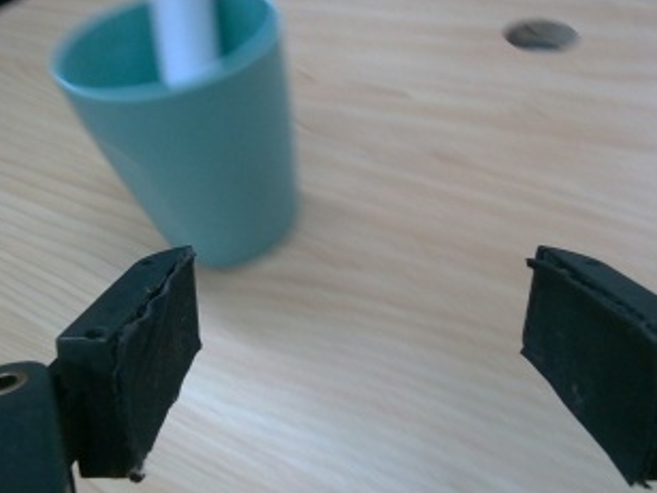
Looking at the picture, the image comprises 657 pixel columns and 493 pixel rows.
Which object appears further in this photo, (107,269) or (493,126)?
(493,126)

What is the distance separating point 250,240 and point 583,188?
0.554ft

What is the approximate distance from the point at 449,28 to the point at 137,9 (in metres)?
0.247

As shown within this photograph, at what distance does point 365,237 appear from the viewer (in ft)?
0.750

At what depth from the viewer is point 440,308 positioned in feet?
0.653

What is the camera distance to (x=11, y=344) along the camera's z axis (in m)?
0.209

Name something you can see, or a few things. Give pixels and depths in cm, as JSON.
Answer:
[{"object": "toothbrush handle", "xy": [182, 30], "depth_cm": 19.2}, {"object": "mug", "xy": [195, 148], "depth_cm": 16.8}]

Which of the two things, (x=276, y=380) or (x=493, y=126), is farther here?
(x=493, y=126)

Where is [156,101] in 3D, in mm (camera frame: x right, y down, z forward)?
(-56, -48, 150)

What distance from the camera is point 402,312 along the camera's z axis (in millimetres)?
200

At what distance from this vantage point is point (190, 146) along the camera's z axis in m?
0.167

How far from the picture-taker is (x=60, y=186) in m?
0.281

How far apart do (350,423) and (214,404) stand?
0.054 m

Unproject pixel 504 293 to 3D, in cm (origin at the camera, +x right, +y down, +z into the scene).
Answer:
(7.6, 2.0, 20.1)

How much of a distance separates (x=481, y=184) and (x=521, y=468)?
140mm

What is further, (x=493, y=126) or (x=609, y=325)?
(x=493, y=126)

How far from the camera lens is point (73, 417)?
6.4 centimetres

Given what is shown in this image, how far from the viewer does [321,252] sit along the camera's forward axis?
0.225 metres
